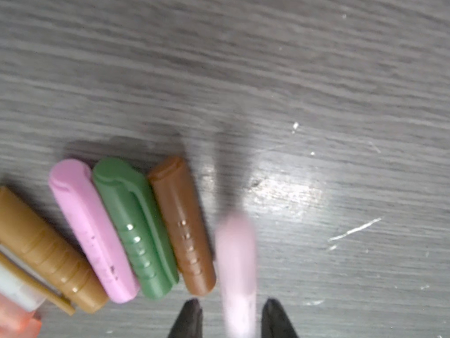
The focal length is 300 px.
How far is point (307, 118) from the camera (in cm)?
9.9
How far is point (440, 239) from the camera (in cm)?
13.4
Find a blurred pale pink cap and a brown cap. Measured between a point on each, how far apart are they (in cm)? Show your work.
Blurred pale pink cap: pixel (236, 263), depth ≈ 11.9 cm
Brown cap: pixel (181, 227), depth ≈ 10.3 cm
Offset across the image ≈ 2.6 cm
Depth offset = 11.9 - 10.3 = 1.6 cm
Total distance = √(offset across the image² + depth offset²) = √(2.6² + 1.6²) = 3.1 cm
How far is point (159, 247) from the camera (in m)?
0.107
